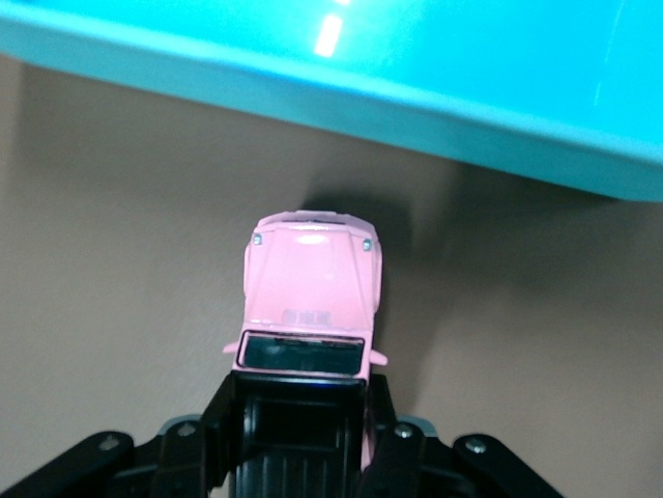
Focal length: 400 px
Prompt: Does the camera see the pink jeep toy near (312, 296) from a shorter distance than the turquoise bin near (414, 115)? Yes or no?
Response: no

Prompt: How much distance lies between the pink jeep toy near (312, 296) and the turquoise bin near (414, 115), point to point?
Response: 7.0 centimeters

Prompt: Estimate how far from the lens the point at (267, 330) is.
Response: 14.3 centimeters

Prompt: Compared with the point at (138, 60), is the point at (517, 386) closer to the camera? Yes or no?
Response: no

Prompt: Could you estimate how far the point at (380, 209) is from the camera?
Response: 18.6 centimeters

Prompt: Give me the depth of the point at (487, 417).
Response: 18.9 centimeters

